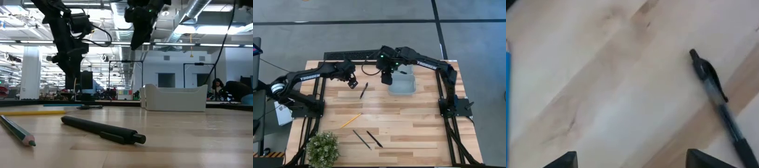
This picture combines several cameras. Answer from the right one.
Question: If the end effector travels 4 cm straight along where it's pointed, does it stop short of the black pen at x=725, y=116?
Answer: Yes

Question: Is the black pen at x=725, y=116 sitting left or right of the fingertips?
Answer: Right

